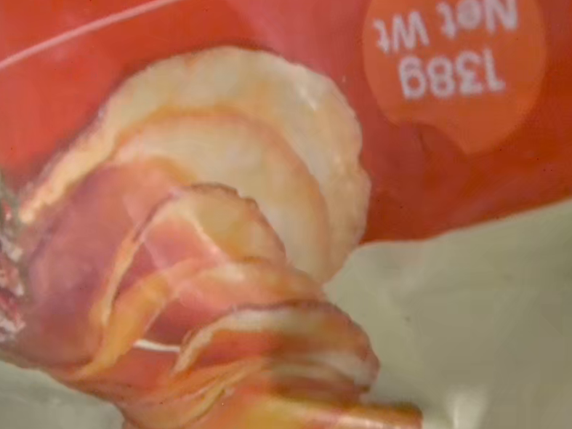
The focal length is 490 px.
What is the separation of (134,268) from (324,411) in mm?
48

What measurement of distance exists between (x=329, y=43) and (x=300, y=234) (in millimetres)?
34

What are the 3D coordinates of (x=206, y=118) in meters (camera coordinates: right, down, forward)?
(-0.014, -0.017, 0.093)

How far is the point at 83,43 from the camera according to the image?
3.86 inches

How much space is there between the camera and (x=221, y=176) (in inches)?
3.76

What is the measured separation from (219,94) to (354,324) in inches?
1.95

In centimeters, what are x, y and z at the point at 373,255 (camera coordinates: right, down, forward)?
(1.8, 0.8, 9.5)

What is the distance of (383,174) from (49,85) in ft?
0.22

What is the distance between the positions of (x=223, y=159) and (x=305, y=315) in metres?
0.03

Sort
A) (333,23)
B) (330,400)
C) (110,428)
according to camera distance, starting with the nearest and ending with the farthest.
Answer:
(333,23) → (330,400) → (110,428)

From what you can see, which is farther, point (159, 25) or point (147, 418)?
point (147, 418)

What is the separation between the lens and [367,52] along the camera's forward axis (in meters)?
0.08

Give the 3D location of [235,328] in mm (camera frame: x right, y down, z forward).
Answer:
(-9, 22, 105)

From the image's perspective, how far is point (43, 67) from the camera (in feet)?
0.34

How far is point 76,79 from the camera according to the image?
10.0cm

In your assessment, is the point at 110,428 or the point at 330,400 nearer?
the point at 330,400

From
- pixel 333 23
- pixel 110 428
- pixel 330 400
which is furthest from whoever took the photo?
pixel 110 428

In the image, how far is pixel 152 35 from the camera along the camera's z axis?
93mm

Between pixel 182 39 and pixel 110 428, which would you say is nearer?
pixel 182 39

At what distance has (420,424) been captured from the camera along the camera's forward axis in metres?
0.10

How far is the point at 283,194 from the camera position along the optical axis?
95 millimetres

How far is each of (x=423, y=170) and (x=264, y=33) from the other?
0.04 metres

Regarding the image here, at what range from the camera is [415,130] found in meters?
0.08
